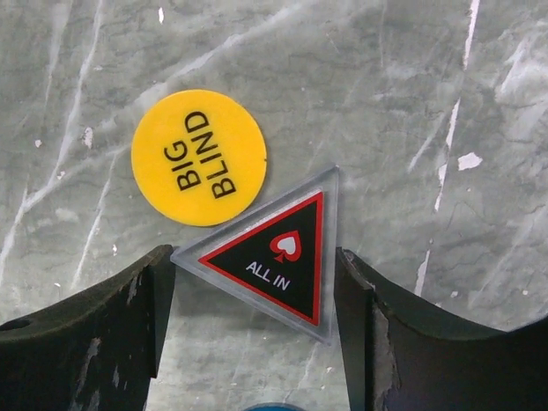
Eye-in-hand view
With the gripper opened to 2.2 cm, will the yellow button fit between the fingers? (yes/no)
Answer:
no
